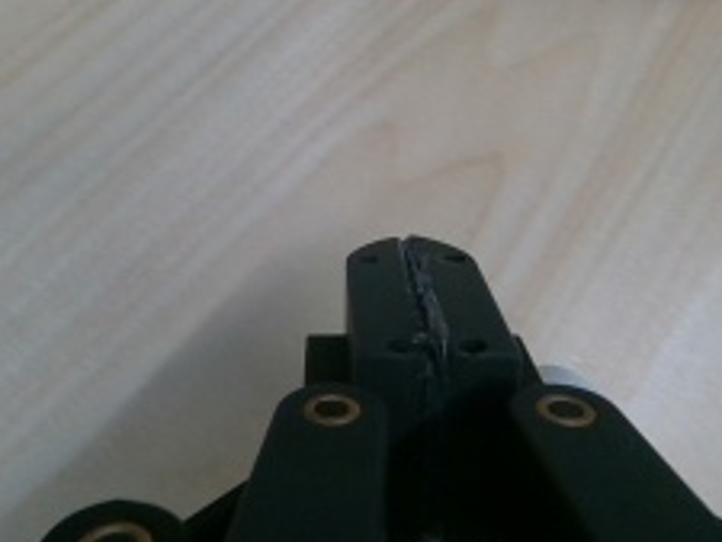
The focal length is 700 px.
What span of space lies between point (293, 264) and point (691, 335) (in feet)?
0.265

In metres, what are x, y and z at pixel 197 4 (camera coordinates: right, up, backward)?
(-0.035, 0.057, -0.144)

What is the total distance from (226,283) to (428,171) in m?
0.047

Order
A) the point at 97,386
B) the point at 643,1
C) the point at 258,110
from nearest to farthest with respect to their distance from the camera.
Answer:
the point at 97,386 < the point at 258,110 < the point at 643,1

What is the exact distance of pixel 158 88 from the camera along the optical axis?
0.449 ft

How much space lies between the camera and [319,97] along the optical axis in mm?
143

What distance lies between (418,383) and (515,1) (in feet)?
0.375

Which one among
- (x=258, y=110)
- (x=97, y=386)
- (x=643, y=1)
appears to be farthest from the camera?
(x=643, y=1)

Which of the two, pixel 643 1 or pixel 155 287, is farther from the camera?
pixel 643 1

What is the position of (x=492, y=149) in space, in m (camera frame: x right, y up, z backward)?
(0.028, 0.026, -0.146)

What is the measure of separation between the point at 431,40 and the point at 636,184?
2.14 inches

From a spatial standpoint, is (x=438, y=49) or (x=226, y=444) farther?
(x=438, y=49)

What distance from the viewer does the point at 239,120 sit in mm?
138

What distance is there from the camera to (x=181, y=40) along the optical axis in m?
0.141

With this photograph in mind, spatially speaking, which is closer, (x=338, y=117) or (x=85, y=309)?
(x=85, y=309)

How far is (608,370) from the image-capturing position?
0.136m

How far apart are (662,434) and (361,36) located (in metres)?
0.101

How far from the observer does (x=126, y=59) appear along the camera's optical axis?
138mm

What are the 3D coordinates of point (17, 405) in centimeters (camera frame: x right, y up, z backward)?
(-5.7, -2.2, -11.5)

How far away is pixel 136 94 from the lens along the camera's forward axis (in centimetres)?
13.6

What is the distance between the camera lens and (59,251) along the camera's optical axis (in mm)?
124

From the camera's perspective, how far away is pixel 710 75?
0.534 ft

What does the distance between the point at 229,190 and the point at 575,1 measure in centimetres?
9.5
